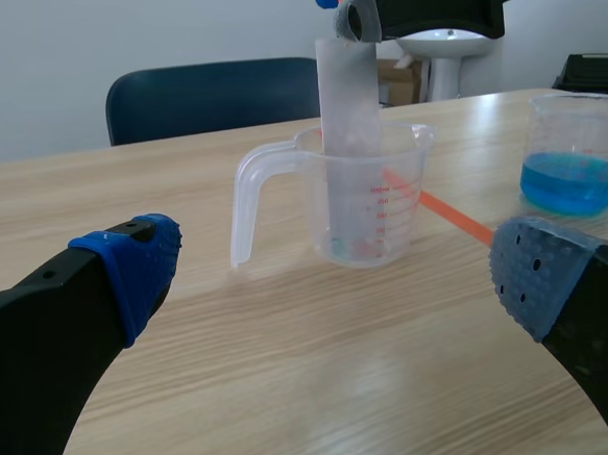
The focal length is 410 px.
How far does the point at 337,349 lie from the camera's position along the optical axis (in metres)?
0.224

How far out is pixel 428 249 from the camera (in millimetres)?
313

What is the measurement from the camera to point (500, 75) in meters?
2.264

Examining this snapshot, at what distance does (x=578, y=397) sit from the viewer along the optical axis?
7.62 inches

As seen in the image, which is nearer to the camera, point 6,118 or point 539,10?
point 6,118

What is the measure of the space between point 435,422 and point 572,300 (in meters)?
0.121

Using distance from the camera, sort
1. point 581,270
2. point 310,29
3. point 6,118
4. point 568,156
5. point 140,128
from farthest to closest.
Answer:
point 310,29 > point 6,118 > point 140,128 > point 568,156 > point 581,270

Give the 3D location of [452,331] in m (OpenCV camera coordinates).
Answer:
(0.085, 0.060, 0.234)

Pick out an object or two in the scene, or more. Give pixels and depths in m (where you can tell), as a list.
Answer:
- cup (361, 196): 0.249 m
- beaker (575, 154)

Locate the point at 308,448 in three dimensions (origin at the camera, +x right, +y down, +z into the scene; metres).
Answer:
(0.002, 0.095, 0.172)

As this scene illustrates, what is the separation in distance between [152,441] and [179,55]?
124.5 cm

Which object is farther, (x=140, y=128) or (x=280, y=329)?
(x=140, y=128)

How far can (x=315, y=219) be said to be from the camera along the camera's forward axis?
279 millimetres

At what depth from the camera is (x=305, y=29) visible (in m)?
1.673

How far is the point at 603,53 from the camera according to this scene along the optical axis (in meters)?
2.172

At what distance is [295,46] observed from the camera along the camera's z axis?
164.8 centimetres

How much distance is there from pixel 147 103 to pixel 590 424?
27.94 inches

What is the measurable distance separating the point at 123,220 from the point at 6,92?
73.6 cm
